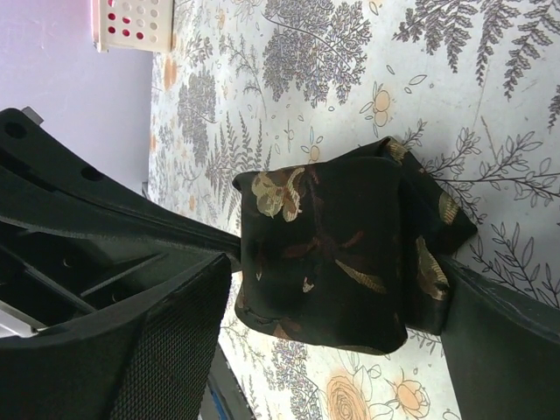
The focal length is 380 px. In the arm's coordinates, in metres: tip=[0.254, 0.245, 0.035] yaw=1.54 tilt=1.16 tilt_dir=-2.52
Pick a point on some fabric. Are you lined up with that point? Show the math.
Fabric: pixel (319, 293)
Spot straight below the gripper: (330, 260)
Offset right in the picture ≈ 0.010 m, after correcting for the viewing angle (in raw pixels, the point is left of the landing spot)
Offset up in the picture ≈ -0.010 m
Picture right, in the arm's axes = (cos(yaw), sin(yaw)) = (cos(1.54), sin(1.54)) = (0.031, 1.000)
Picture up, in the arm's axes = (-sin(yaw), cos(yaw)) = (-1.000, 0.031)
Move = offset right × picture right + offset up × picture up = 0.010 × (0.031, 1.000) + (-0.010) × (-1.000, 0.031) = (0.010, 0.010) m
Goal = tip + move = (0.254, 0.245) + (0.010, 0.010) = (0.264, 0.255) m
Length of the move = √(0.010² + 0.010²) = 0.014 m
Lined up (within 0.02 m)? 0.014 < 0.02, so yes
